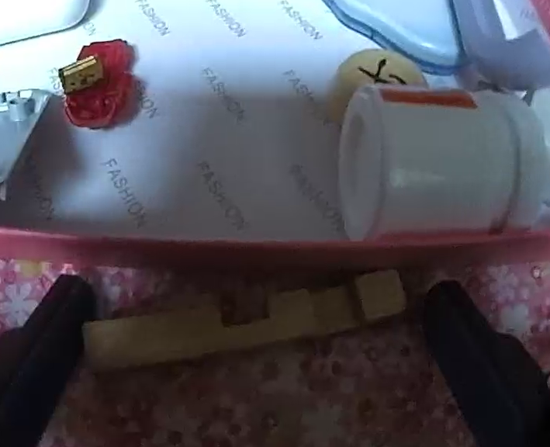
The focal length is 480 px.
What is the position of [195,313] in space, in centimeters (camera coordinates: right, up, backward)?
(-1.8, -2.1, -10.6)

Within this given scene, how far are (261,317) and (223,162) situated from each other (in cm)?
4.6

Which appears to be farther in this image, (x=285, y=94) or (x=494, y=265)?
(x=285, y=94)

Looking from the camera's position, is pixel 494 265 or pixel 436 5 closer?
pixel 494 265

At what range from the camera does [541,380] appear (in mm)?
77

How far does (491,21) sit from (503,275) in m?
0.084

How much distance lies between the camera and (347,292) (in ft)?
0.368

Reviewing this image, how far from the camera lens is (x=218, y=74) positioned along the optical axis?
5.80 inches

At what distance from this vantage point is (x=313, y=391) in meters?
0.112

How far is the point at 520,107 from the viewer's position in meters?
0.101

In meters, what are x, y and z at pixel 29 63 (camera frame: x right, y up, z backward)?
(-0.087, 0.054, -0.144)

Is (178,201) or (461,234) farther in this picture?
(178,201)

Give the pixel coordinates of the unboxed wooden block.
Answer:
(244,323)

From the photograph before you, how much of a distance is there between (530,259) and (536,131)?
4.2 cm

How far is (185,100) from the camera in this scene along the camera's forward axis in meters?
0.142

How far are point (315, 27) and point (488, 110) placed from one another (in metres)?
0.083

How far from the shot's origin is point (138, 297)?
0.385ft

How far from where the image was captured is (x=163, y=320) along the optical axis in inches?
4.13
